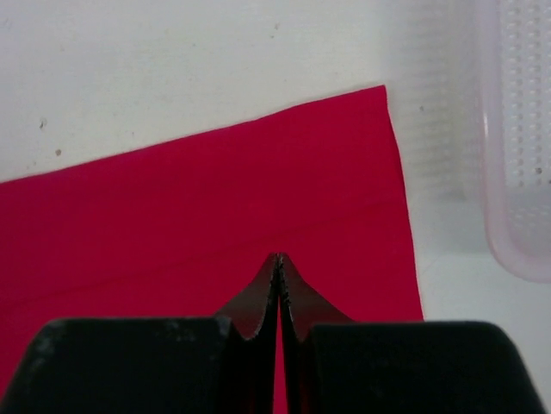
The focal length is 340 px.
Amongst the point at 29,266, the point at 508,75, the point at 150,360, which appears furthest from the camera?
the point at 29,266

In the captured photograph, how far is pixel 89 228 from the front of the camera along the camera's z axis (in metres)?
0.30

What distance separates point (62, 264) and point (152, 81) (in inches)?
7.20

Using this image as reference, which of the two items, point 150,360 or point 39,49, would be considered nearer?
point 150,360

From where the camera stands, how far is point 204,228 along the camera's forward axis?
30.1 cm

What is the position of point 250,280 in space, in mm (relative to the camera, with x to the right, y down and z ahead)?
(-29, 62, 308)

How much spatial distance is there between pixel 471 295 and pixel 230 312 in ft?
0.97

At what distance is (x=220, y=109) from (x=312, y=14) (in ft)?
0.36

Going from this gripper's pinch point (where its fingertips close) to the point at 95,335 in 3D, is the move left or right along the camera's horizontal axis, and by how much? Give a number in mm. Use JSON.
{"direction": "left", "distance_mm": 17}

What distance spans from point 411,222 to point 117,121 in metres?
0.27

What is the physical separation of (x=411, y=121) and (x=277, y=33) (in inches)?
5.37

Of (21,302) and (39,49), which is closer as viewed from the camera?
(39,49)

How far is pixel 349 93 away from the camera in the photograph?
288 millimetres

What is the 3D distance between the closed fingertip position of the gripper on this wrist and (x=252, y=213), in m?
0.15

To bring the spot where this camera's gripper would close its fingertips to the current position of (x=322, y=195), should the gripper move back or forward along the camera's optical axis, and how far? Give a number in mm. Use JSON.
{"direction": "forward", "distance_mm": 148}

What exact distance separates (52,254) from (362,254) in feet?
0.92

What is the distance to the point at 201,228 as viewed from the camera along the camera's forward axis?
0.30 meters

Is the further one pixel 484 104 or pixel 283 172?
pixel 283 172

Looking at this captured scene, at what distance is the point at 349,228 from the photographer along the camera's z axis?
0.988 feet

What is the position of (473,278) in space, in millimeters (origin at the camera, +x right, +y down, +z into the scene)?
(174, 60, 307)

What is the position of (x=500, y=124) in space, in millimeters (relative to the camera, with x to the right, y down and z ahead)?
(124, -50, 190)

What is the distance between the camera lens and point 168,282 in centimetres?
30.8

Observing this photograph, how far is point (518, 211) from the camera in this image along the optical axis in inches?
11.66

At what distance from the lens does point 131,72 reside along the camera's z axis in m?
0.29

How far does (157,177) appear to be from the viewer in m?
0.30

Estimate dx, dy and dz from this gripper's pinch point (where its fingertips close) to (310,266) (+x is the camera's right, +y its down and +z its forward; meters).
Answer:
(0.027, 0.030, 0.157)

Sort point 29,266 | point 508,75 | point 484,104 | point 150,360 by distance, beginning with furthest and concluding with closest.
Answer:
point 29,266
point 508,75
point 484,104
point 150,360
